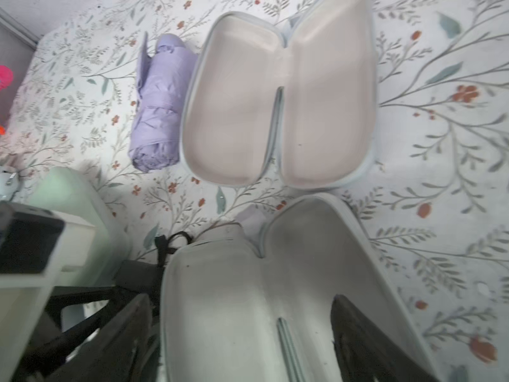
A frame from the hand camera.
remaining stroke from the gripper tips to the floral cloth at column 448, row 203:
7.1 centimeters
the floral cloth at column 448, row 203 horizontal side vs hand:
right
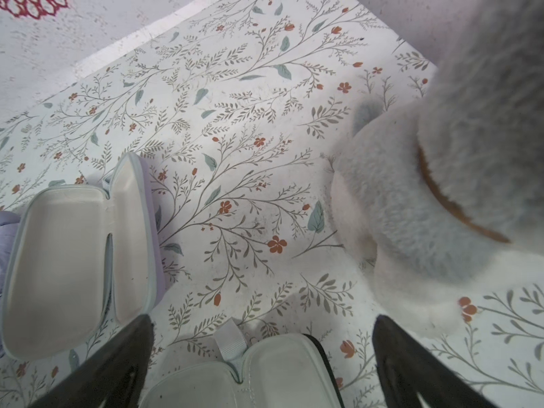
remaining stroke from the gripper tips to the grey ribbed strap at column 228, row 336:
7.5 centimeters
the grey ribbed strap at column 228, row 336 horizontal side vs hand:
left
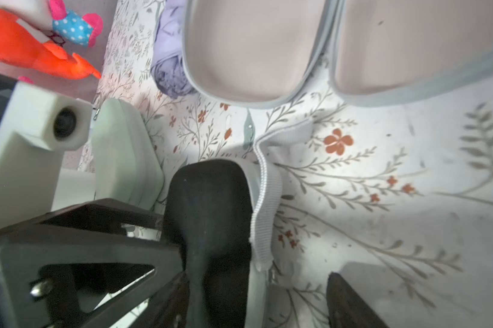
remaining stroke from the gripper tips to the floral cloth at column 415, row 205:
0.7 centimeters
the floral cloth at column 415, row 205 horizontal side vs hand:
right
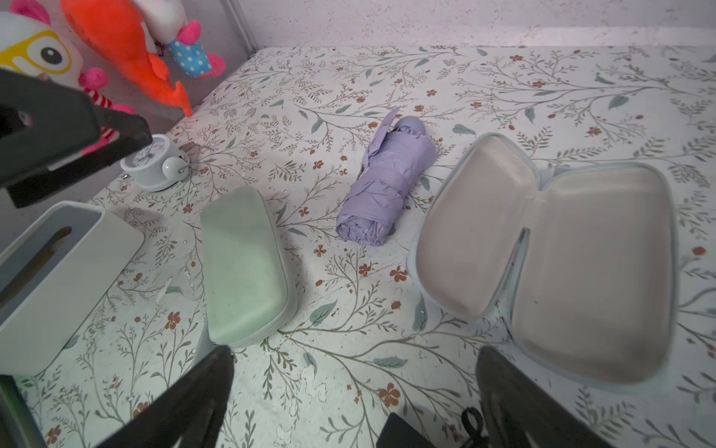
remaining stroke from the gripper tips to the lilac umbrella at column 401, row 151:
22.2 centimeters
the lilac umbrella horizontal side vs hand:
right
